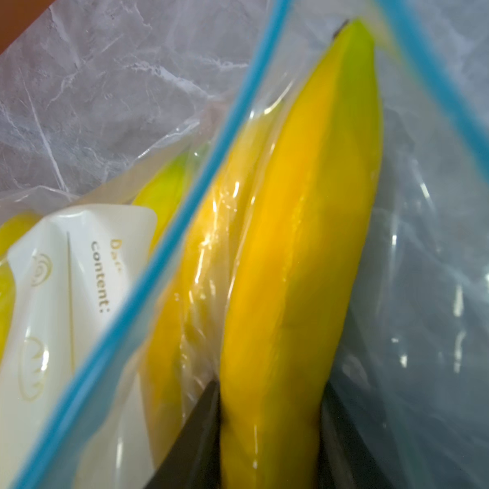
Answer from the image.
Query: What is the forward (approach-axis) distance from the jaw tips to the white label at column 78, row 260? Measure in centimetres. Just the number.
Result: 3.9
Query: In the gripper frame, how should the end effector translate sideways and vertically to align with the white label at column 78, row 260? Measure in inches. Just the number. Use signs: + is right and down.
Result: [-3.3, -1.1]
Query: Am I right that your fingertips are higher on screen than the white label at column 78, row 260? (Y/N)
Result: N
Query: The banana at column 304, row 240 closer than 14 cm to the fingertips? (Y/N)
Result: Y
